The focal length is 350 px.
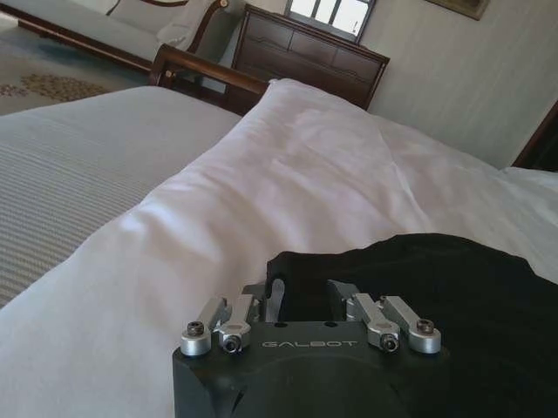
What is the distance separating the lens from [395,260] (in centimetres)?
31.6

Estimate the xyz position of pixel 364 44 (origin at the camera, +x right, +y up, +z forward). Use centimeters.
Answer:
(73.1, 148.3, 300.4)

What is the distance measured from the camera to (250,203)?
347 millimetres

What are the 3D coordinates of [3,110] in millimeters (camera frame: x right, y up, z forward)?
(-1374, 512, 1685)

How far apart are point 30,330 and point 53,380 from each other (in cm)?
3.5

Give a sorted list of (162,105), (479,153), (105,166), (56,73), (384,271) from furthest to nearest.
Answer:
(479,153) → (56,73) → (162,105) → (105,166) → (384,271)

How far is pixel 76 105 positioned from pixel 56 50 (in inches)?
107.47

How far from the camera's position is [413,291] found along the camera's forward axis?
286 mm

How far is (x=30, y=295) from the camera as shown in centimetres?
19.1

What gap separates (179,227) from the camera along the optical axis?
26.9 centimetres

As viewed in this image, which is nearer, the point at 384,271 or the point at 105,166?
the point at 384,271

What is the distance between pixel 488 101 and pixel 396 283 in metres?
3.468

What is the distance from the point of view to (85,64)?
2827mm

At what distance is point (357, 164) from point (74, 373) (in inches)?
20.72

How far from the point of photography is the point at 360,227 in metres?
0.376

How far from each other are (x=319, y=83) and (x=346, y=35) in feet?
2.020

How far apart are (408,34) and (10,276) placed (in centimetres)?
332.3

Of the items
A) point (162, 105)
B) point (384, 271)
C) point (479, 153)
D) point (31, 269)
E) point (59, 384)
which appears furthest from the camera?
point (479, 153)

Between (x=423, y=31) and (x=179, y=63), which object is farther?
(x=423, y=31)

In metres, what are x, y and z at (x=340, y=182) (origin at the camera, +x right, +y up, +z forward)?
(0.081, 0.043, 0.476)

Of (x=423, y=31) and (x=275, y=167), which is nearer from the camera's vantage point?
(x=275, y=167)

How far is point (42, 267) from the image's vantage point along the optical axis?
16.06 inches

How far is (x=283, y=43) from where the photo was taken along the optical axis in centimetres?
263.4
